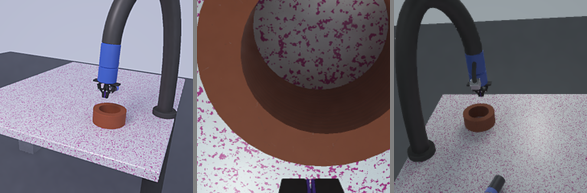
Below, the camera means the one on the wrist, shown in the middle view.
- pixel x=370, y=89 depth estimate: 6.9 inches
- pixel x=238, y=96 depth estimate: 5.7 inches
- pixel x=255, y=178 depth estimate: 9.0 inches
